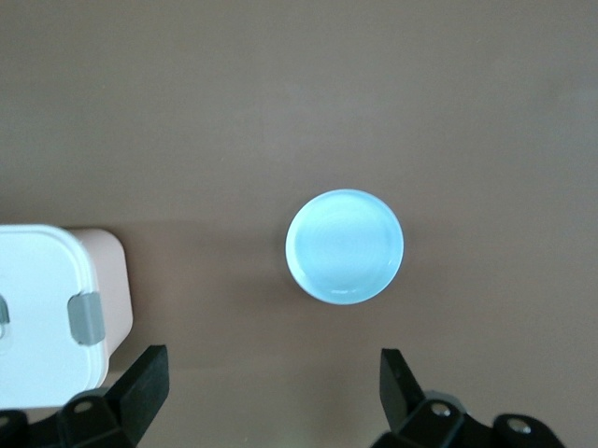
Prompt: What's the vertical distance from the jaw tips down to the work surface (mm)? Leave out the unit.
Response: 421

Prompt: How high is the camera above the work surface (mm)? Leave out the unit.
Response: 573

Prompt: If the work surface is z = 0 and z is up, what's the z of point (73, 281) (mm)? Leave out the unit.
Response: 157

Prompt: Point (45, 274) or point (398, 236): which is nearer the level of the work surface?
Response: point (398, 236)

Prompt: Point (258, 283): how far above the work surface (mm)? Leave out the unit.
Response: 0

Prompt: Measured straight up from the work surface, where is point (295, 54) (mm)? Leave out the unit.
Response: 0

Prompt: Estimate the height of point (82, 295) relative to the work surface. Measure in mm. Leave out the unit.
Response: 155

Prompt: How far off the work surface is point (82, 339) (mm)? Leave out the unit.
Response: 160

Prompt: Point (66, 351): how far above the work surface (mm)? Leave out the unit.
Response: 159

